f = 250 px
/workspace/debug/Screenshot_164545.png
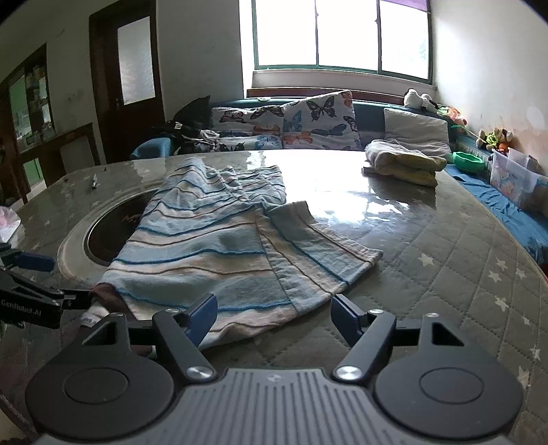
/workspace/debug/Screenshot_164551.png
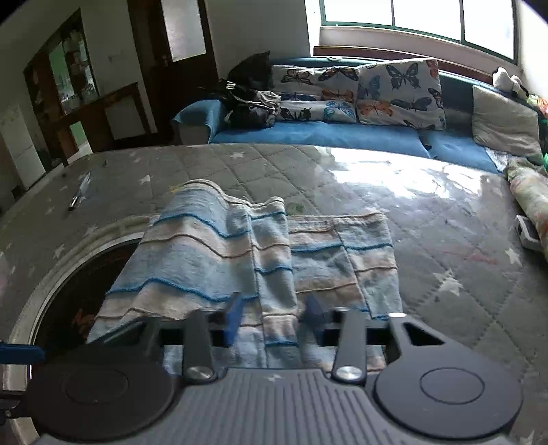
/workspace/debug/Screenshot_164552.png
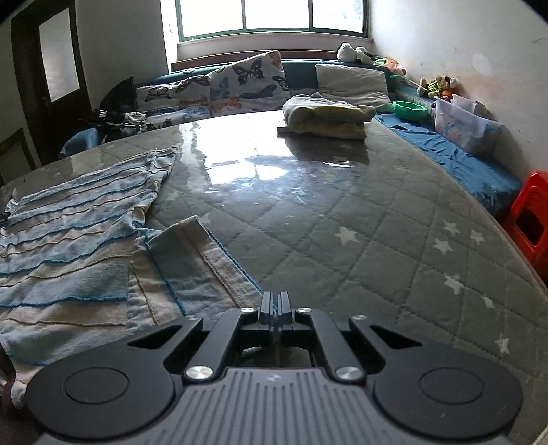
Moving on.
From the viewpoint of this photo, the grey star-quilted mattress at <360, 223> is 244 millimetres away.
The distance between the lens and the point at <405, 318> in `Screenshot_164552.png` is 164 millimetres.
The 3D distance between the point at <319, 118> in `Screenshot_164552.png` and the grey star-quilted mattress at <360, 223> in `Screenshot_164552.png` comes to 242 millimetres.
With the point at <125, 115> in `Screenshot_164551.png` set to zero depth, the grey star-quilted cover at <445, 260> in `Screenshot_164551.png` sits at -2064 millimetres.
